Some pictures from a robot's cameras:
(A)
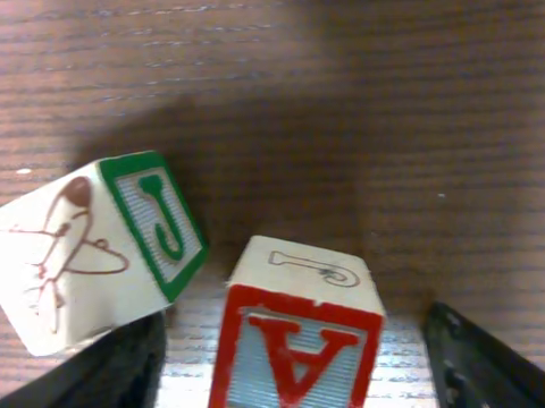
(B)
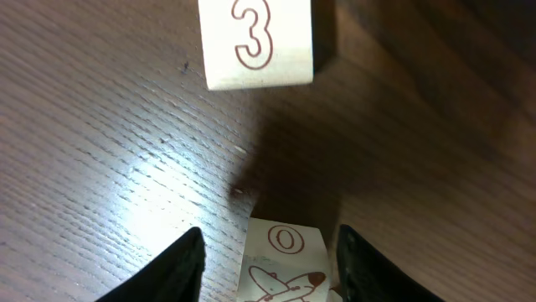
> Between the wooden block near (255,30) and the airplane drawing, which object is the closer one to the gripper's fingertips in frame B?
airplane drawing
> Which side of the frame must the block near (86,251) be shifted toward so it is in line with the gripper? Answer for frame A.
right
